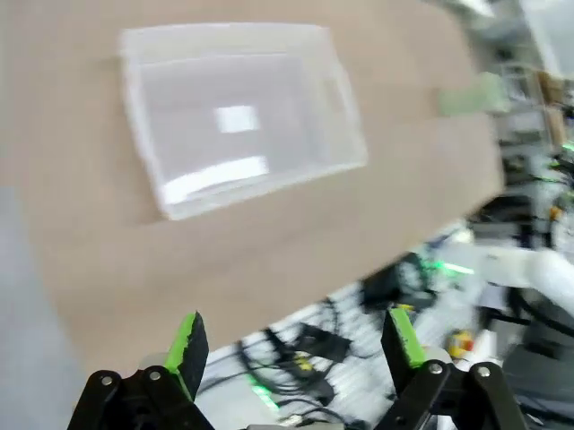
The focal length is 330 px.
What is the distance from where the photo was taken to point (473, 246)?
0.892 metres

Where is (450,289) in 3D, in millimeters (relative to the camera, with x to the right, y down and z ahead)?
(503, 215, 897)

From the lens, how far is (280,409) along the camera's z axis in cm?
56.6

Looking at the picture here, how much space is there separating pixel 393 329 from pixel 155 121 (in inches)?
14.35

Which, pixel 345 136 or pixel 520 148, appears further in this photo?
pixel 520 148

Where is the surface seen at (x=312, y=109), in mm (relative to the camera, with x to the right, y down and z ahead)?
(40, -172, 489)

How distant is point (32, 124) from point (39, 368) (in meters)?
0.304

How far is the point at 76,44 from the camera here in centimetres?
30.7

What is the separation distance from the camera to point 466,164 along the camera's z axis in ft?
2.454

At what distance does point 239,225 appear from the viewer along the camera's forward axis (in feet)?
1.415

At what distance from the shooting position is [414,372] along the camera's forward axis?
92 mm

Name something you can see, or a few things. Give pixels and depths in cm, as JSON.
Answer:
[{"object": "basket", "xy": [238, 116], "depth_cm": 42.9}]

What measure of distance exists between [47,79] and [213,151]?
24.2cm

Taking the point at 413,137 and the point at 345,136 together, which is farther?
the point at 413,137

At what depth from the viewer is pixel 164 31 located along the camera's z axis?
0.304 metres

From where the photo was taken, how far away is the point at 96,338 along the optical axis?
33.4 centimetres

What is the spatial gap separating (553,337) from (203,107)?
130.68 inches

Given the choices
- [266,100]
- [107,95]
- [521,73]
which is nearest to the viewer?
[107,95]
